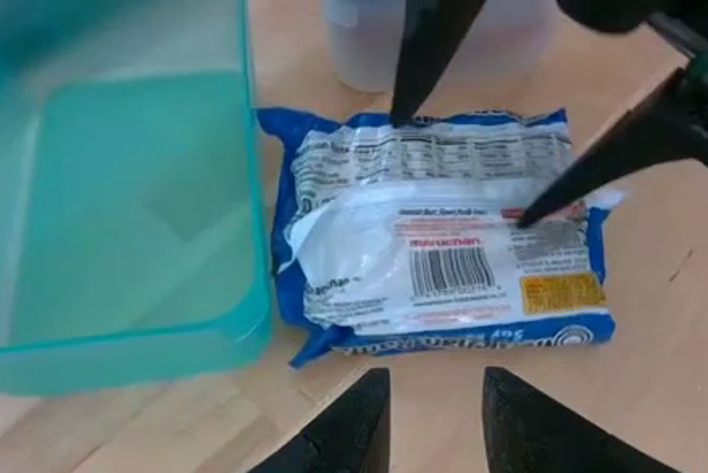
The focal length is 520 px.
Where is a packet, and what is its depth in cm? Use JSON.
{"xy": [415, 273], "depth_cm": 20.4}
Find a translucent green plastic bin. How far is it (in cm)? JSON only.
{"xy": [66, 280], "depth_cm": 22.5}
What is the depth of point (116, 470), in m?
0.194
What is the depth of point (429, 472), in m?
0.198
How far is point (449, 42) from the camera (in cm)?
20.0
